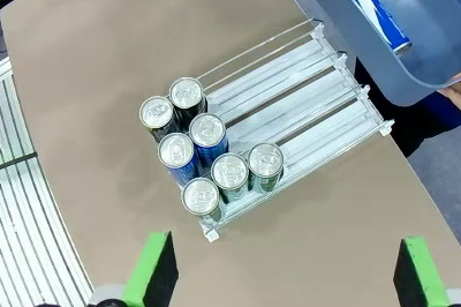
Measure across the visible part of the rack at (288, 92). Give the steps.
True span ≈ 26.0 cm
Opposite edges: (227, 61), (299, 179)
Apparent span = √((299 − 227)² + (179 − 61)²) = 138 px
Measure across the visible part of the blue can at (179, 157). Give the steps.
True span ≈ 4.7 cm
Opposite edges: (166, 167), (193, 147)
Apparent span = √((193 − 166)² + (167 − 147)²) = 34 px
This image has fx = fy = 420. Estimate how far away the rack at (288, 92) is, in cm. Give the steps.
Distance = focal length × true span ÷ apparent span = 420 × 26.0 ÷ 138 = 79.1 cm
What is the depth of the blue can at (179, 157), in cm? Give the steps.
Distance = focal length × true span ÷ apparent span = 420 × 4.7 ÷ 34 = 58.1 cm
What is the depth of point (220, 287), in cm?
64.9
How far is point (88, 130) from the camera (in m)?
0.719
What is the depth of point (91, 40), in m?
0.778
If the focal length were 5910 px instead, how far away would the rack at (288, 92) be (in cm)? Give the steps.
Distance = focal length × true span ÷ apparent span = 5910 × 26.0 ÷ 138 = 1113.5 cm
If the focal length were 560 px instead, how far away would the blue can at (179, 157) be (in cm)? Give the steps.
Distance = focal length × true span ÷ apparent span = 560 × 4.7 ÷ 34 = 77.4 cm
